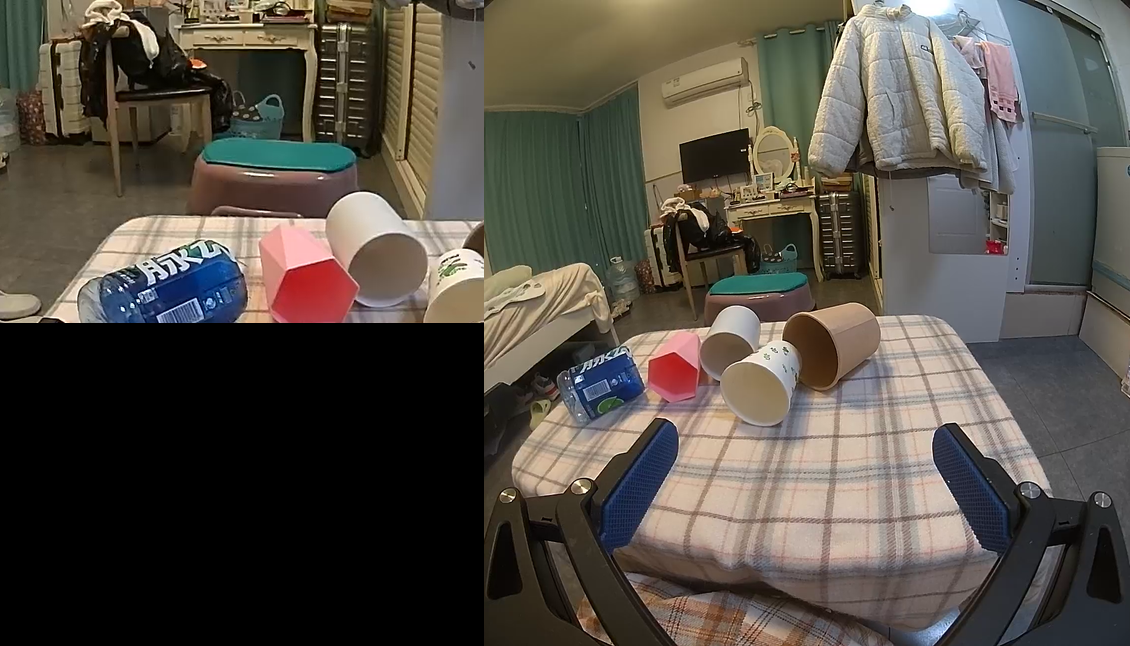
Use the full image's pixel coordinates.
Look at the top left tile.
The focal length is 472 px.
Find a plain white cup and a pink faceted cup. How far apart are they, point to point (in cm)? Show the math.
Plain white cup: at (378, 253), depth: about 36.8 cm
Pink faceted cup: at (304, 291), depth: about 33.9 cm
Gap in the image plane: about 6.5 cm
Depth gap = 36.8 - 33.9 = 2.9 cm
Straight-line distance = sqrt(gap in the image plane^2 + depth gap^2) = sqrt(6.5^2 + 2.9^2) = 7.1 cm
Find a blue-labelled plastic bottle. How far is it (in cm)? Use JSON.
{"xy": [164, 306], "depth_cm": 29.8}
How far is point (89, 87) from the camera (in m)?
1.903
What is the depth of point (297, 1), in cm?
256.5
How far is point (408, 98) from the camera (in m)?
2.035
